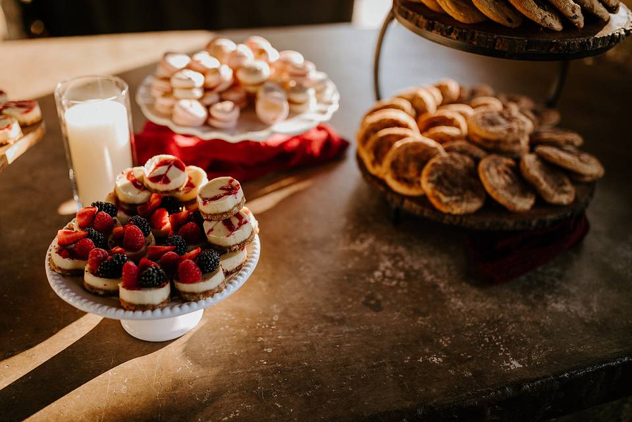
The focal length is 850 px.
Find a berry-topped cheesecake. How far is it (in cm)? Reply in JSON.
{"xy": [143, 286], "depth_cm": 81.9}
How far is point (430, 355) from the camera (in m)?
0.936
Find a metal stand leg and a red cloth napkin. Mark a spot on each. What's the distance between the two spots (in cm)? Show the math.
Metal stand leg: pixel (378, 53), depth ≈ 119.9 cm
Red cloth napkin: pixel (241, 151), depth ≈ 116.7 cm
Difference across the image ≈ 23.8 cm
Depth difference = 119.9 − 116.7 = 3.2 cm
Total distance = √(difference across the image² + depth difference²) = √(23.8² + 3.2²) = 24.0 cm
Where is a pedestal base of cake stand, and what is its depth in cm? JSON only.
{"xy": [162, 327], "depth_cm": 91.8}
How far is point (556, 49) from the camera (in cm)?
92.2
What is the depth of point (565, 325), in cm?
98.7
